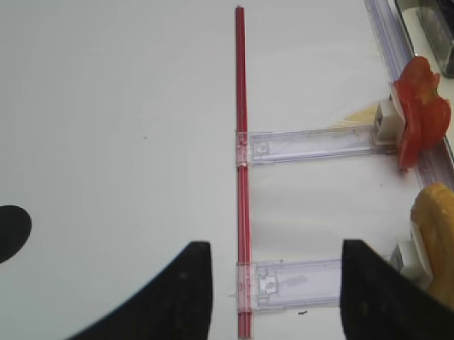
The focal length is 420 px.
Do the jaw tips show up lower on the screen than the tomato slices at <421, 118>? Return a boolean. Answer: true
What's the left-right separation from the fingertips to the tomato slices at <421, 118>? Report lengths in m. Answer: right: 0.127
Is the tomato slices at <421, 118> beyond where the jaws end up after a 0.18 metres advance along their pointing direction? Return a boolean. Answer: true
